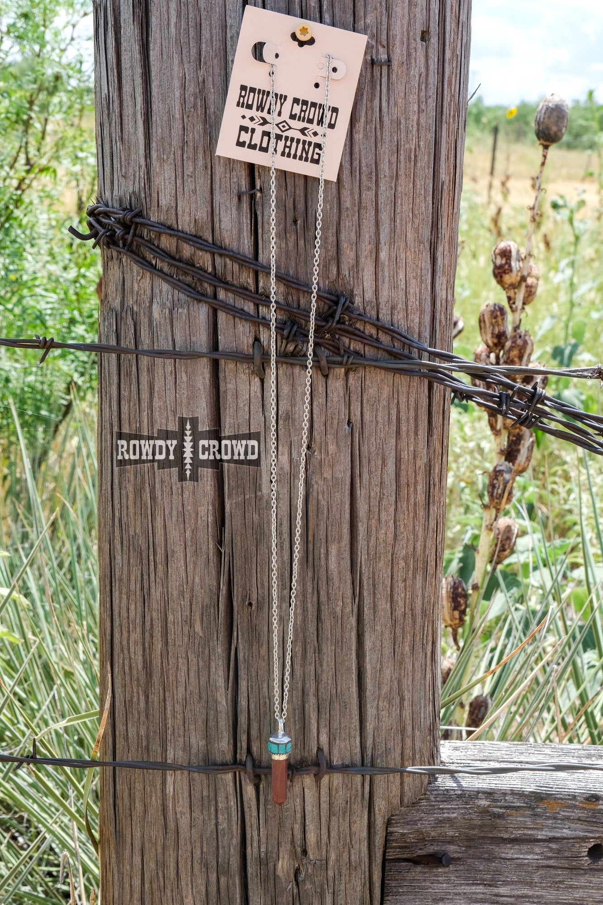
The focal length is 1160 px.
How long is the necklace pendant at column 280, row 764 in reality?
[A] 1.8 in [B] 0.3 in [C] 1.0 in [D] 0.5 in
Answer:
[A] 1.8 in
I'm wondering whether the tan cardstock tag is less wide than 1.8 in.
[A] Yes [B] No
Answer:
[B] No
How long do you think the silver chain necklace is?
[A] 16.1 in [B] 11.0 in
Answer:
[A] 16.1 in
How far into the scene is the silver chain necklace, counting from the camera?
[A] 25.1 in [B] 54.1 in
Answer:
[A] 25.1 in
How far is the necklace pendant at column 280, row 764 from the silver chain necklace at column 279, row 738?
[A] 0.6 in [B] 1.2 in
Answer:
[A] 0.6 in
